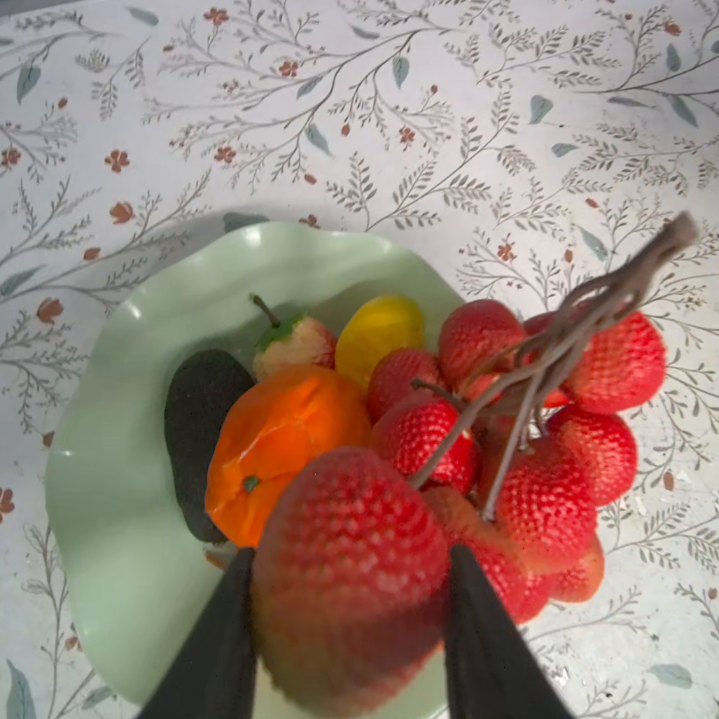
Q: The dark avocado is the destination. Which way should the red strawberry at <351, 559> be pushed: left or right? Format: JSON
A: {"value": "left"}
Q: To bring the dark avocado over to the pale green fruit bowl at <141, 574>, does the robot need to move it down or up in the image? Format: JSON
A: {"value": "down"}
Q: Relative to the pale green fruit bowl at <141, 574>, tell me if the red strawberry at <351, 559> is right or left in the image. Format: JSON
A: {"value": "right"}
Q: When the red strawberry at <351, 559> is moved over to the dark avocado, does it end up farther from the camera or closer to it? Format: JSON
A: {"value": "farther"}
